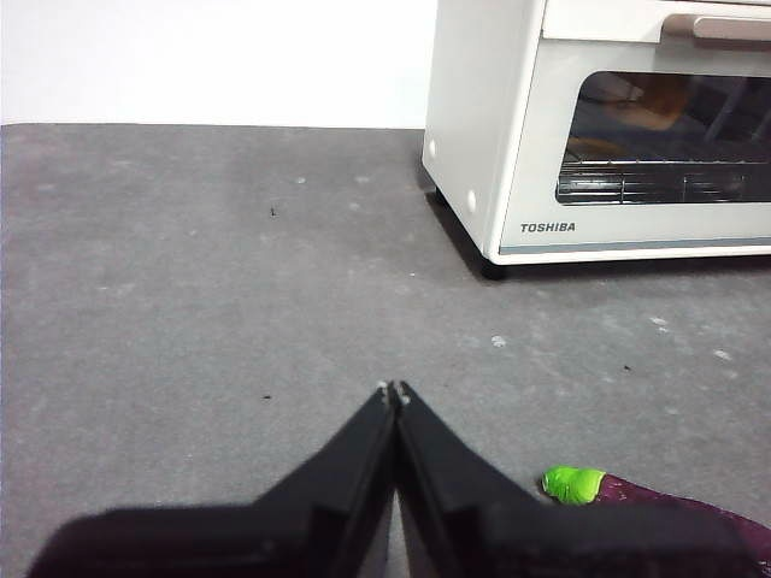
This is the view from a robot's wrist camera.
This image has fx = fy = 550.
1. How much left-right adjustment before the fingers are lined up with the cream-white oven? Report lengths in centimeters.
Probably 11.8 cm right.
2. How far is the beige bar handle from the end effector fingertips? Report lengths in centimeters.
The fingertips are 30.4 cm from the beige bar handle.
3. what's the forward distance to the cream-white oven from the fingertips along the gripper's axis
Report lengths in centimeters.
The cream-white oven is 26.7 cm ahead.
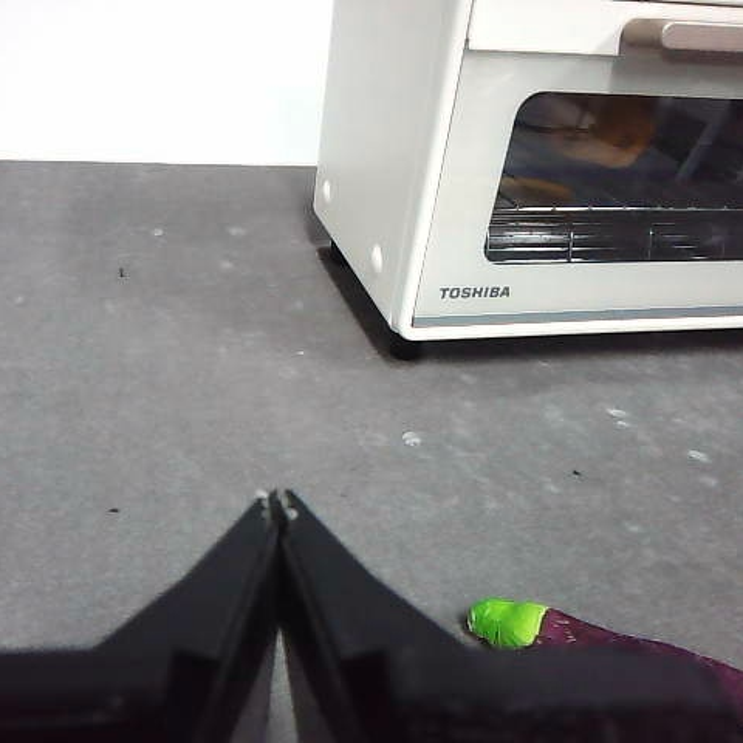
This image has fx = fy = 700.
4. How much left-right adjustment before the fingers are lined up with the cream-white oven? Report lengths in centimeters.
Probably 9.8 cm right.
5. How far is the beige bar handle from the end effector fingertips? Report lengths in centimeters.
The fingertips are 30.5 cm from the beige bar handle.
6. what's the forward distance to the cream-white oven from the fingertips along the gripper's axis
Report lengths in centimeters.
The cream-white oven is 26.2 cm ahead.
